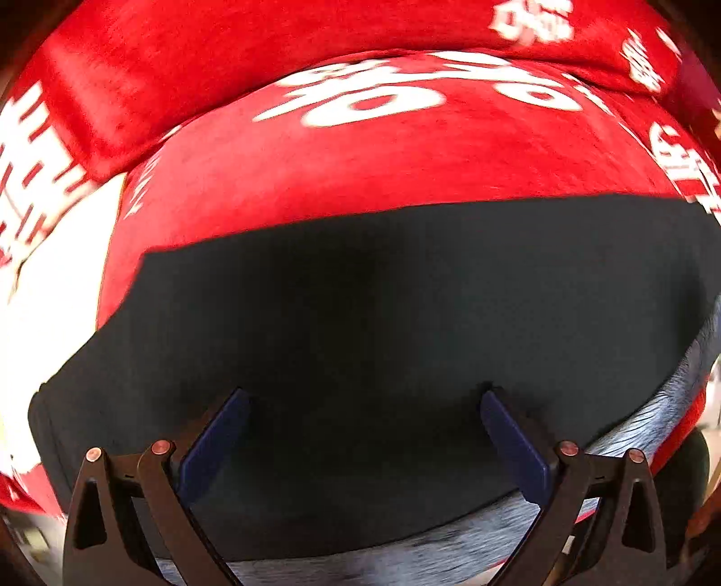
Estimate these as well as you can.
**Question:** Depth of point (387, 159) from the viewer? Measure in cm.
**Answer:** 15.2 cm

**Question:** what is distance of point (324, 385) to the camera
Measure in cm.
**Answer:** 12.2 cm

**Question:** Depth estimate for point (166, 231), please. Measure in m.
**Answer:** 0.162 m

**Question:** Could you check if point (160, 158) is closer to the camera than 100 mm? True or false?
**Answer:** false

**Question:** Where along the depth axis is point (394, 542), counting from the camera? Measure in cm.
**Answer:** 9.6 cm

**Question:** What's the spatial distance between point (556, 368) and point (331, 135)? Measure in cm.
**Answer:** 19.9 cm

